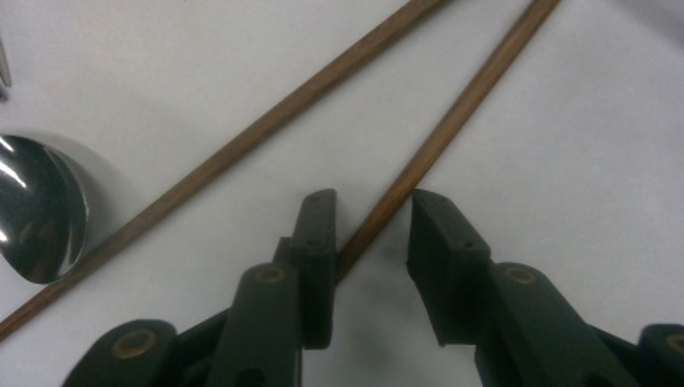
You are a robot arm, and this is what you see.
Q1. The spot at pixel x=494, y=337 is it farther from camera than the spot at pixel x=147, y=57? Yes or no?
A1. no

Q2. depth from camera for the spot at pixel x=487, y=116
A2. The z-distance from the camera to the spot at pixel x=487, y=116 is 10.4 centimetres.

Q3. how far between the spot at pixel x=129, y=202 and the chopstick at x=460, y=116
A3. From the spot at pixel x=129, y=202 to the chopstick at x=460, y=116 it is 10.6 centimetres.

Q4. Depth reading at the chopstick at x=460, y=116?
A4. Along the camera's viewing axis, the chopstick at x=460, y=116 is 10.4 centimetres out.

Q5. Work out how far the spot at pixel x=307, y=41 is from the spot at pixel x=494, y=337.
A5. A straight line from the spot at pixel x=307, y=41 to the spot at pixel x=494, y=337 would be 9.1 centimetres long.

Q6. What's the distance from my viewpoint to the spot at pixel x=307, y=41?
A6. Along the camera's viewing axis, the spot at pixel x=307, y=41 is 10.5 centimetres out.

